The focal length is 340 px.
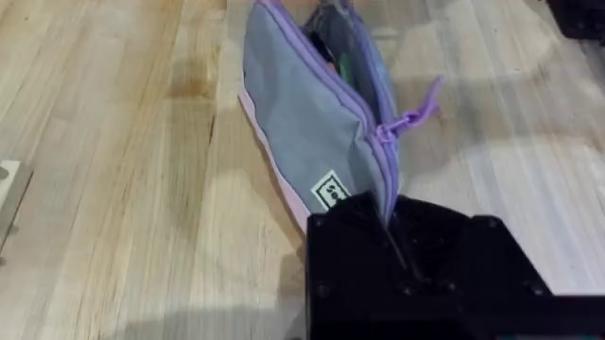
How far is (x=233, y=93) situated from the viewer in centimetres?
31.9

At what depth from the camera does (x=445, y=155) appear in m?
0.308

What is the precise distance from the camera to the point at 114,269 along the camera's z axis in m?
0.243

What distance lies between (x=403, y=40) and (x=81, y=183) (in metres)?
0.334

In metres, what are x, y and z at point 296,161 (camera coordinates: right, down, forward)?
(-0.002, -0.007, 0.217)

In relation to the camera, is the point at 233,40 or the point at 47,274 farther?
the point at 233,40

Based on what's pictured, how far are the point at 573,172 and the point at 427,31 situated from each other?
20.0cm

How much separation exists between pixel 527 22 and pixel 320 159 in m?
0.358

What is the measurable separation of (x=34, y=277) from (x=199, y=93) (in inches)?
7.45

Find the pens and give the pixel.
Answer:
[344,71]

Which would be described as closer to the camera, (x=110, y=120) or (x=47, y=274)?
(x=47, y=274)

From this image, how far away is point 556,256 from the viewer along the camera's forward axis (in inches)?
10.79

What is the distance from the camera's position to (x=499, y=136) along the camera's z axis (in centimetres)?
32.3

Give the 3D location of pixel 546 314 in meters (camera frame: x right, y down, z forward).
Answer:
(0.069, 0.039, 0.096)

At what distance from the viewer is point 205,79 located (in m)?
0.324

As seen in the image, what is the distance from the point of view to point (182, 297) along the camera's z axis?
0.238 meters

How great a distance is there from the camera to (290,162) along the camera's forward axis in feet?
0.718

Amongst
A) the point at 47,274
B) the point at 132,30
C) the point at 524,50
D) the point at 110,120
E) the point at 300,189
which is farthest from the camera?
the point at 524,50

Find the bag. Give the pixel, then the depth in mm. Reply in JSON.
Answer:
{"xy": [302, 124], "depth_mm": 210}
